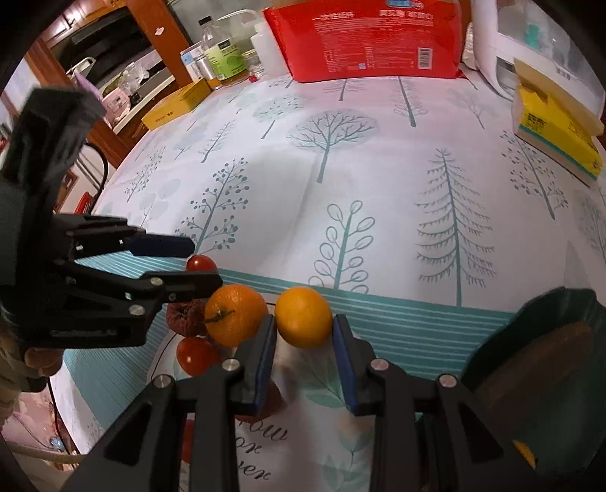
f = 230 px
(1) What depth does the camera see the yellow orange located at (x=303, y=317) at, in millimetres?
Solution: 110 millimetres
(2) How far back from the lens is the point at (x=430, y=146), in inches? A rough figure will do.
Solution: 7 inches
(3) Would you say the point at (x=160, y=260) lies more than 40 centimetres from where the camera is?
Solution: No
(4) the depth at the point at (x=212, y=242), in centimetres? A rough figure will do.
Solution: 19 centimetres
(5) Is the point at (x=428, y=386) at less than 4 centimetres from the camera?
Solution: No
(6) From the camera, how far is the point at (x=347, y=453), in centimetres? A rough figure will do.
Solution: 10 centimetres
